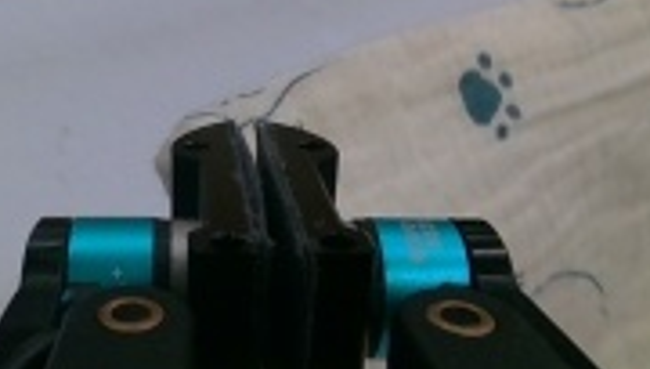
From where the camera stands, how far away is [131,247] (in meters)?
0.08

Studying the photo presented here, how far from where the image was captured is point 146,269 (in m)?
0.08

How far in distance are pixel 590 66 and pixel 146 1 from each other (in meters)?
0.14

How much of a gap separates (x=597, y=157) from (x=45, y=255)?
0.504 feet

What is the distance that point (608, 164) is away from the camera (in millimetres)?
206

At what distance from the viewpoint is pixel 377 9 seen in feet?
0.98

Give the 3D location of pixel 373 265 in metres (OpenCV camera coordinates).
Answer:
(0.004, 0.008, 0.081)

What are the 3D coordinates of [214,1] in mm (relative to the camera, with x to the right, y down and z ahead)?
(-40, -65, 275)

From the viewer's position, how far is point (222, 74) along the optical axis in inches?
9.85

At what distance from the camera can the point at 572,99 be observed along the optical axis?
0.643 feet

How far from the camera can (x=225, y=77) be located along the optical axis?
250mm

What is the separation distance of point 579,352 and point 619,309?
0.14 m

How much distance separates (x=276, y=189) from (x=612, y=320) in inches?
5.56

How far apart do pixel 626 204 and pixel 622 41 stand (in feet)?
0.13

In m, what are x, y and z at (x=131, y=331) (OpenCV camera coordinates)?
(-0.017, 0.013, 0.069)

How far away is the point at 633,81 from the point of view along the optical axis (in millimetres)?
207

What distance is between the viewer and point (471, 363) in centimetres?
7.1
